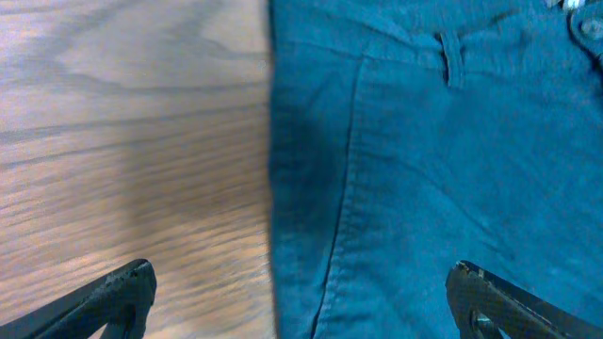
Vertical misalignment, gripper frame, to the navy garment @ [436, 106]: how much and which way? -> up: 2.2 centimeters
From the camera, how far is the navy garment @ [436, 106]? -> approx. 19.7 centimeters
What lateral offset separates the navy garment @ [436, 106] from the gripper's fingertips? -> right: 8.6 centimeters
